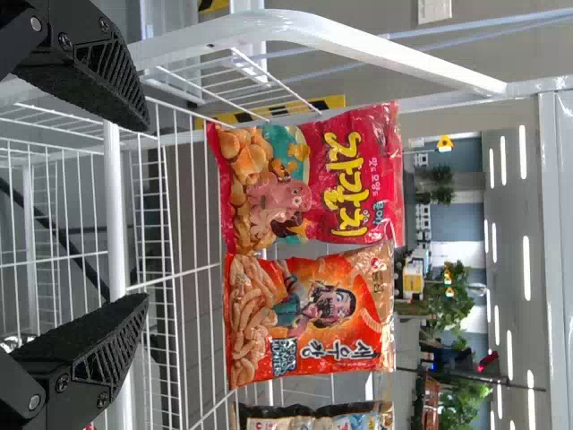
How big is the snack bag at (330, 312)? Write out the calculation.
Actual size ≈ 20.1 cm
Edge pixels: (225, 321), (392, 308)
Apparent size = sqrt((392 - 225)^2 + (321 - 308)^2) = 168 px
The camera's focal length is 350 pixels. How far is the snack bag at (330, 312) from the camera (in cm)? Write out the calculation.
Distance = focal length * actual size / apparent size = 350 * 20.1 / 168 = 41.9 cm
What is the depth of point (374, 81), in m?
1.435
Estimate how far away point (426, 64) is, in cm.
30.0
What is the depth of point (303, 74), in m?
1.564
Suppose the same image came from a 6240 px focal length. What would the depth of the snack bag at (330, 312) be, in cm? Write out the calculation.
Distance = focal length * actual size / apparent size = 6240 * 20.1 / 168 = 746.6 cm
